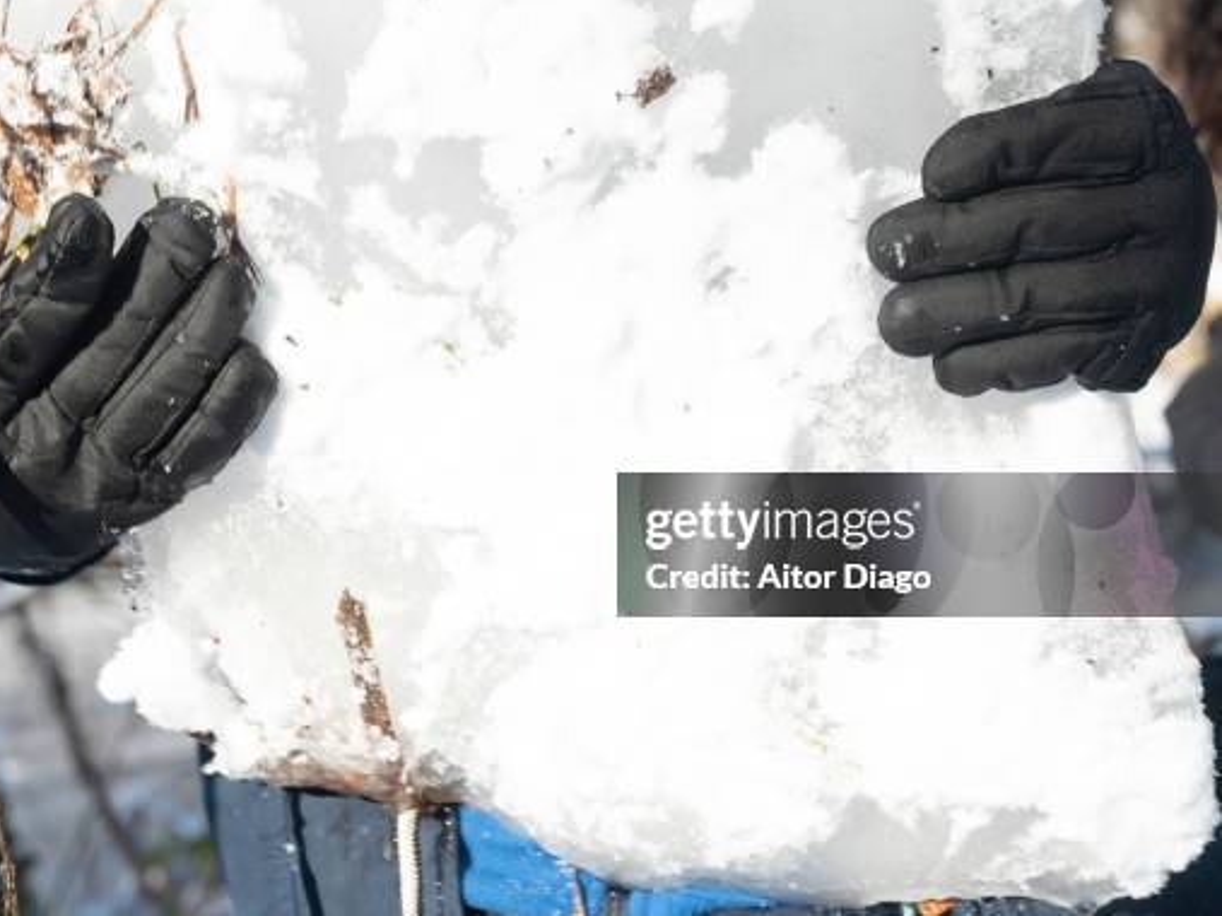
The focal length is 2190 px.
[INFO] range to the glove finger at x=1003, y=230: 33.6 in
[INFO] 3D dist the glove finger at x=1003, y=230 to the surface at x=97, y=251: 13.9 in
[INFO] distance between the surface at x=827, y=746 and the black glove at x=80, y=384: 13.2 in
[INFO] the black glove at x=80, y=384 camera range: 35.1 in
